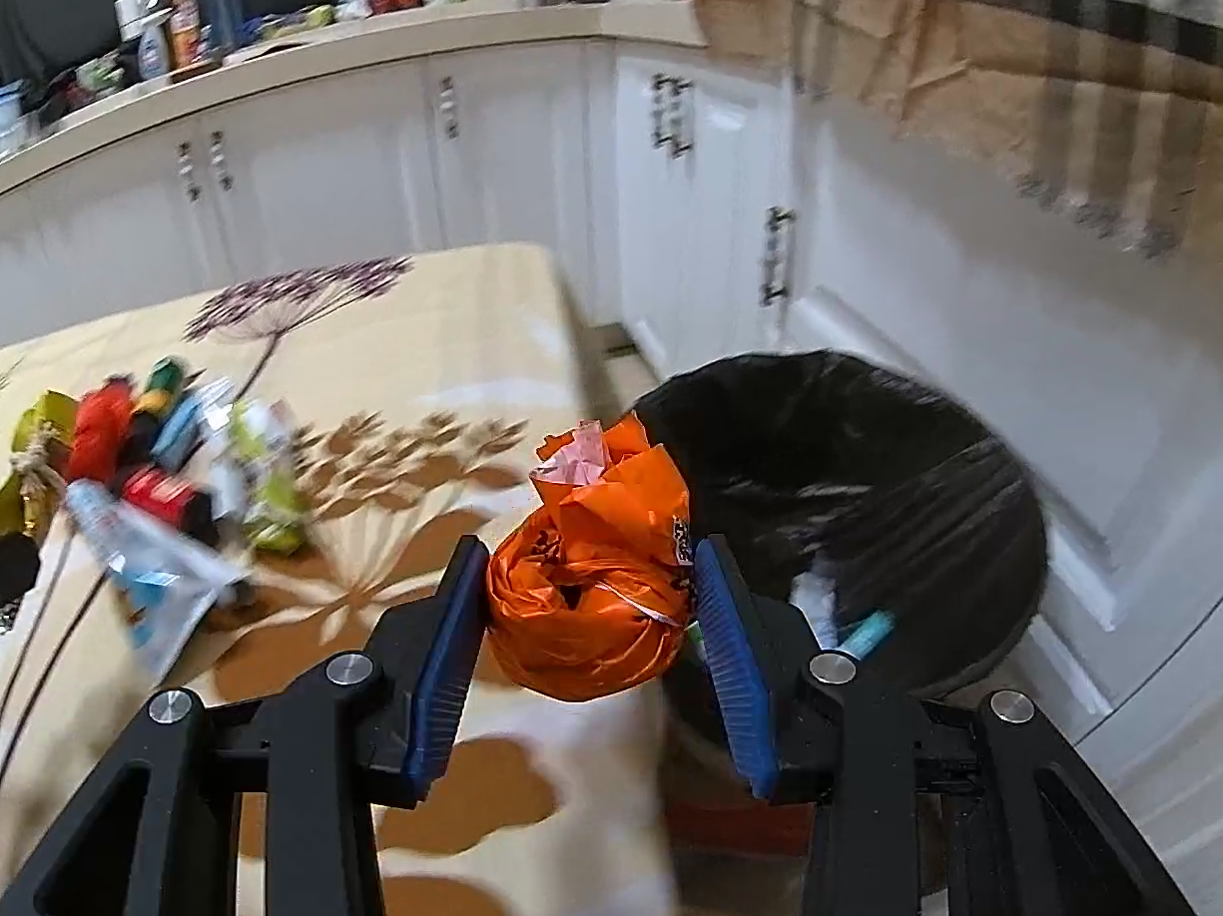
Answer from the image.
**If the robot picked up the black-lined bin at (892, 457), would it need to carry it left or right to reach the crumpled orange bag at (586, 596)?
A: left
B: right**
A

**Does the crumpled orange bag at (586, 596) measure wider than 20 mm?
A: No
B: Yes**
B

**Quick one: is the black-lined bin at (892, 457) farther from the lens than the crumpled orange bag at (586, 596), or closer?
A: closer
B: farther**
B

